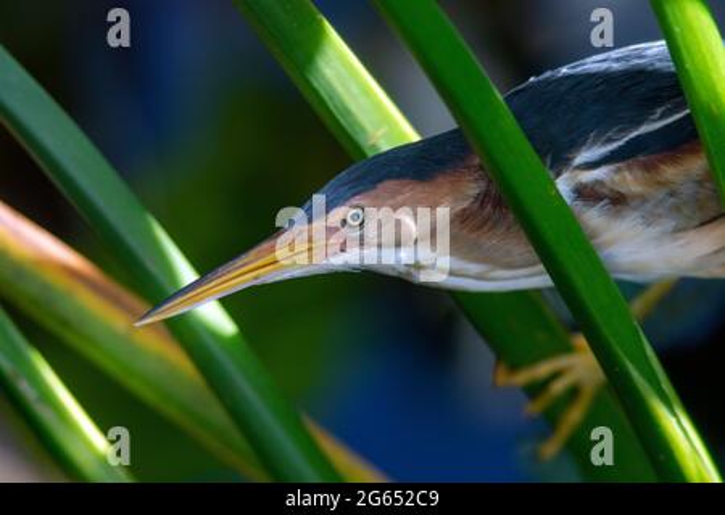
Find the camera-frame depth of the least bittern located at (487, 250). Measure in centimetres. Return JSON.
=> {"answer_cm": 46.4}
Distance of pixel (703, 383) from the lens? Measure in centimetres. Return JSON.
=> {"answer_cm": 62.4}
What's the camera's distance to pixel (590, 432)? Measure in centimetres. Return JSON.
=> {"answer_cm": 48.3}
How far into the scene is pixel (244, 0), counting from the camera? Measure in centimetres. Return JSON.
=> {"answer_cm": 41.5}
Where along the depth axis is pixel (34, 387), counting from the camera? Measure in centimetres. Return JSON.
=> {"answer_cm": 43.8}
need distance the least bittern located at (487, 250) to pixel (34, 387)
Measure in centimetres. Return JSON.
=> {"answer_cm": 11.1}
